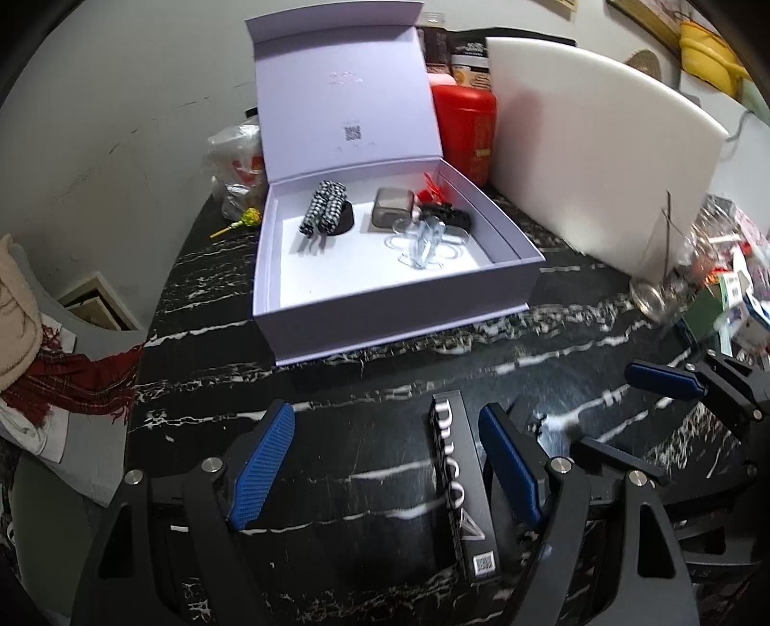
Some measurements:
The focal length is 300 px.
Q: If you scanned the image starting at its left edge, which would you reach last, the checked hair clip at (325, 211) or the red canister?
A: the red canister
Q: If the camera were level and pointing due north, would the plastic bag at (238, 159) be toward the east or west?
A: west
